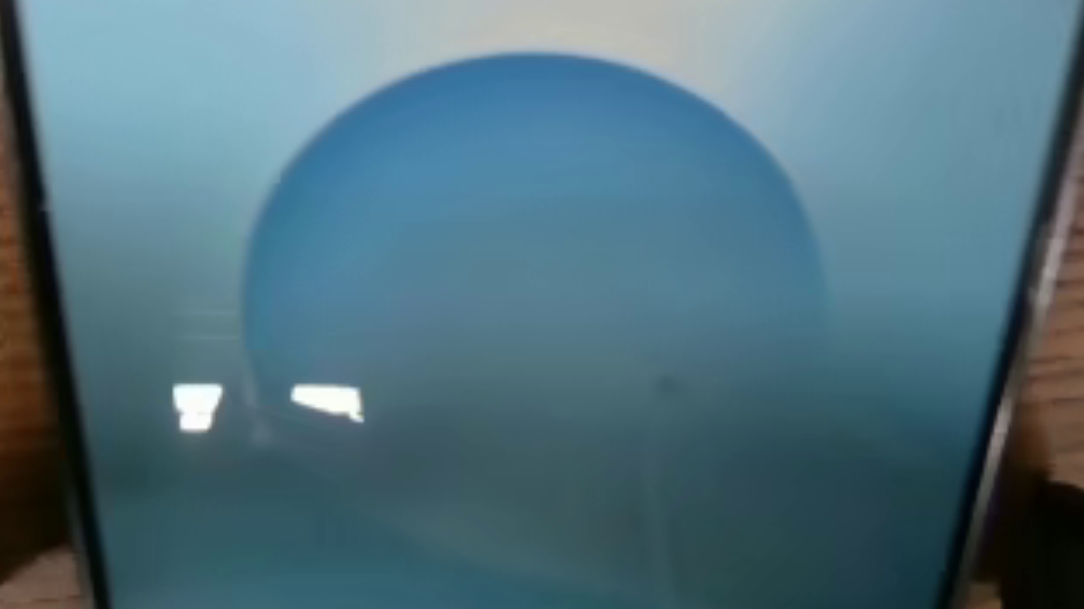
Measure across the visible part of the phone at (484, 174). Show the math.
Physical size ~ 7.5 cm
Endpoints: (19, 174), (1071, 174)
Size in the image = 1071 - 19 = 1052 px
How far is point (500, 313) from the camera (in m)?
0.081
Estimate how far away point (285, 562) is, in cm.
9.2
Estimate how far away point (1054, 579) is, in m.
0.089
